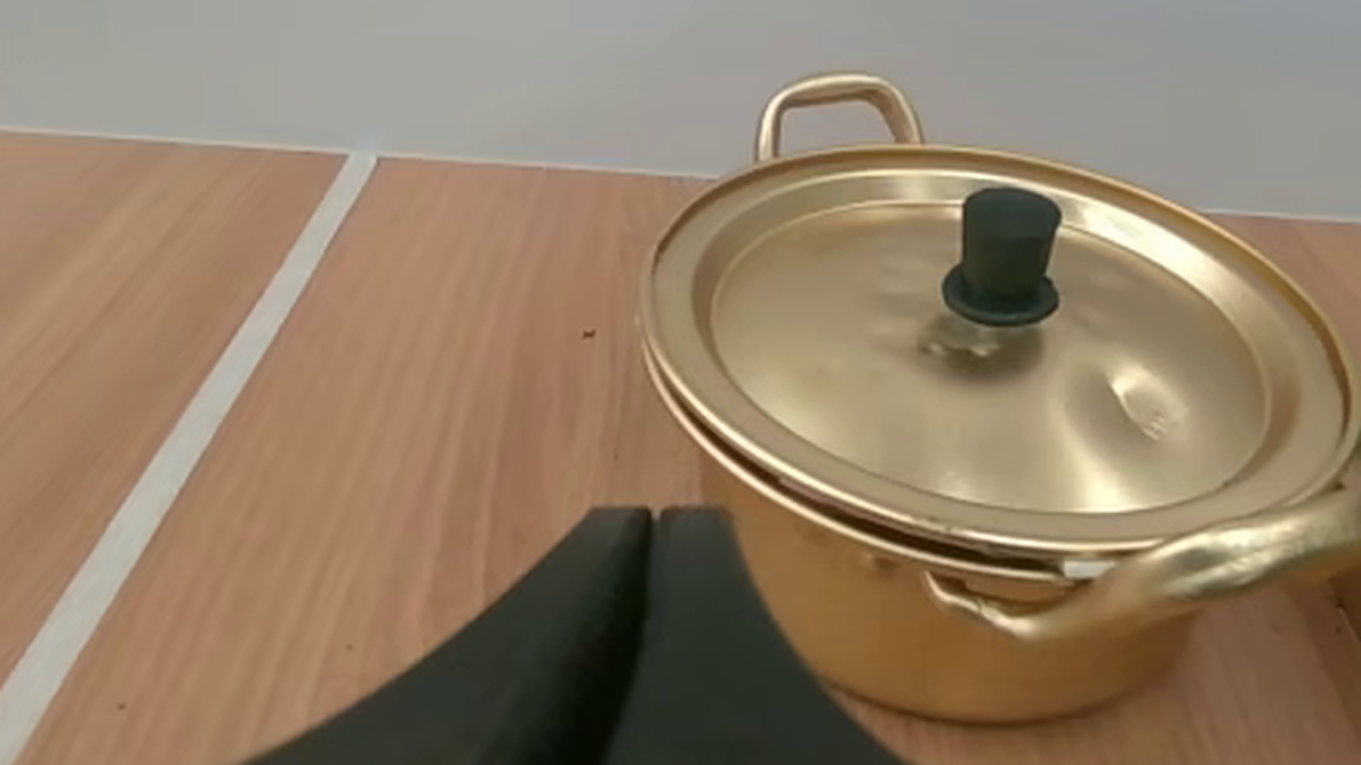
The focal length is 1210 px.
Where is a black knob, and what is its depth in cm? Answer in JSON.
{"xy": [998, 288], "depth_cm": 27.8}
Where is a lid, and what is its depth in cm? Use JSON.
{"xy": [976, 350], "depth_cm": 27.1}
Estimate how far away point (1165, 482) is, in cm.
24.4
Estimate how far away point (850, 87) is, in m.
0.364
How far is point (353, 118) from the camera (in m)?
0.481
